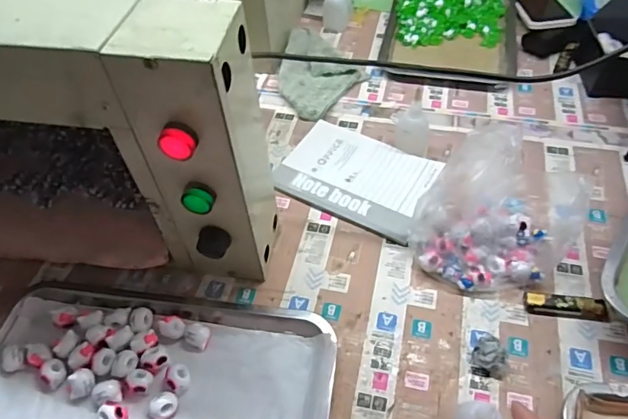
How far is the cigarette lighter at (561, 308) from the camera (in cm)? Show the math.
Opposite edges: (523, 302), (608, 311)
Real size ≈ 9.0 cm
Size in pixels = sqrt((608 - 523)^2 + (311 - 302)^2) = 85 px
Focal length ≈ 480 px
Distance from the camera = focal length * real size / size in pixels = 480 * 9.0 / 85 = 50.8 cm
